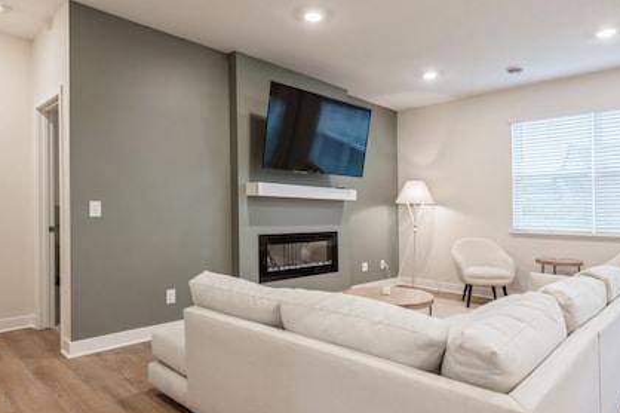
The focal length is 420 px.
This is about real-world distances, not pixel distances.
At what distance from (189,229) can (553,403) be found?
3.26m

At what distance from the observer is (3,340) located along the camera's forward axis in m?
3.60

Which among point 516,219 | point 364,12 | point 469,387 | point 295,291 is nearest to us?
point 469,387

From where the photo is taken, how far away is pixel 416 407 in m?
1.16

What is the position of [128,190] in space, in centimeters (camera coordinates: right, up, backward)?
(-142, 12, -347)

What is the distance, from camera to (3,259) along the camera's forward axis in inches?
153

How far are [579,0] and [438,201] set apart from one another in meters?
3.06

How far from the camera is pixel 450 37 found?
3.53 meters

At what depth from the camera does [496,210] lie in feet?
16.4

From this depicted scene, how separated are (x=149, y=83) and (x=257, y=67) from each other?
1078 mm

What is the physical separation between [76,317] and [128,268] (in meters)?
0.49

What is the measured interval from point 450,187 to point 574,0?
2.86 meters

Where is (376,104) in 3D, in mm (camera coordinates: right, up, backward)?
(935, 1404, -5829)

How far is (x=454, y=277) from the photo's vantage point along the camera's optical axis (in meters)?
5.39

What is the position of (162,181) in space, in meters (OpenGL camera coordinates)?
(-1.23, 0.20, -3.66)

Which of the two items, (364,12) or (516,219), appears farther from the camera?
(516,219)

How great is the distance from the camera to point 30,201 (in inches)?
158

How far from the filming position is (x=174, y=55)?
376 centimetres

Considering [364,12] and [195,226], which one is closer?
[364,12]

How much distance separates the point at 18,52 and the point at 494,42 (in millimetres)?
4203

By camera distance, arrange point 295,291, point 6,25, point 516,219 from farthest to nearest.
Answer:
point 516,219 > point 6,25 > point 295,291

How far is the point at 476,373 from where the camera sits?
43.5 inches

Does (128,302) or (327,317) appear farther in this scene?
(128,302)
